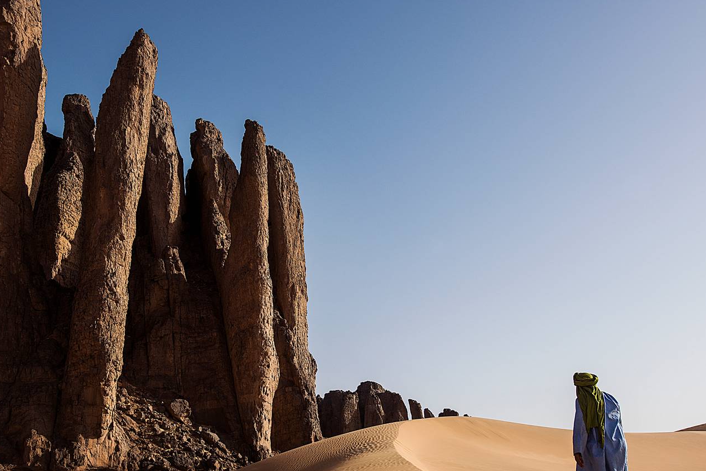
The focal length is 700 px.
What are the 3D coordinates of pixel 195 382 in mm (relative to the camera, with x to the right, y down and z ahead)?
(-4831, 4489, 20906)

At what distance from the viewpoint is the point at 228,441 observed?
20.1 m

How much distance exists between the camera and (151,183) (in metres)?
22.3

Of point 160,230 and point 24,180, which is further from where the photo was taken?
point 160,230

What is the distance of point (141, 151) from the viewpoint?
1947 cm

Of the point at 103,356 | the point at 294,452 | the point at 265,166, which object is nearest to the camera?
the point at 294,452

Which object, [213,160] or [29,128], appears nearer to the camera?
[29,128]

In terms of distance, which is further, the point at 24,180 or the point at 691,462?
the point at 691,462

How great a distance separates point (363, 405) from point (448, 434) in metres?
17.7

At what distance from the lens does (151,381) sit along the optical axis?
2005 cm

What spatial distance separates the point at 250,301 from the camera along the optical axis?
70.8ft

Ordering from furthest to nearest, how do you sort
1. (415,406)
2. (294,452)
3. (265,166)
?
(415,406) → (265,166) → (294,452)

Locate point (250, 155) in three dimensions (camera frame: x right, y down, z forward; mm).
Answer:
(-3555, -2732, 24239)

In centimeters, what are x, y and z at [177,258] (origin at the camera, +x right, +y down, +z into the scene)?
(-564, 73, 2215)

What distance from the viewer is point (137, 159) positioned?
19264 mm

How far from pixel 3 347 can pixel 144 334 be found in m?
4.93

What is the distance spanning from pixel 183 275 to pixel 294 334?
4.40 m

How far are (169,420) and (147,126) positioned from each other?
8.35m

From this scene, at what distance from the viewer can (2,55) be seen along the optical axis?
17690 mm

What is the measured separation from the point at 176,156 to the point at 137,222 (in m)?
2.69

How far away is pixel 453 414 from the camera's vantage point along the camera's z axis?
1497 inches

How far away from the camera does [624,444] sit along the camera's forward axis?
6.40 meters

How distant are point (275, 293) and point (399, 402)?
590 inches
